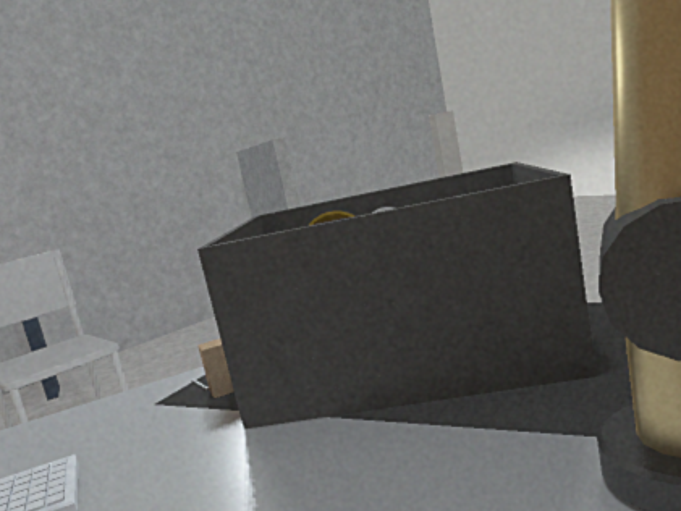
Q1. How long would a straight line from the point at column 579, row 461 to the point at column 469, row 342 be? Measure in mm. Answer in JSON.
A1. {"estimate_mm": 188}

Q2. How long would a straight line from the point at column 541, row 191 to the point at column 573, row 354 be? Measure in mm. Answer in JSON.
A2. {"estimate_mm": 180}

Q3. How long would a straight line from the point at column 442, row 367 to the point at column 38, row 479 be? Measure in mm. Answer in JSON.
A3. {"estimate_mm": 462}

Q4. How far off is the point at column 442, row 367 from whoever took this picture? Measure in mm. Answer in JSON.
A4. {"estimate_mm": 701}

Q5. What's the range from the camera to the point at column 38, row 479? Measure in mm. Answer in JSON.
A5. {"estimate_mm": 670}

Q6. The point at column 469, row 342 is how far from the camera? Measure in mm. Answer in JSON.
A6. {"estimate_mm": 693}

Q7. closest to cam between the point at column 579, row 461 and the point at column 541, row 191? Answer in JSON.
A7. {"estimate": "point at column 579, row 461"}

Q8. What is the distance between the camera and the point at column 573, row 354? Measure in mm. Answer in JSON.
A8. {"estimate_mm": 686}

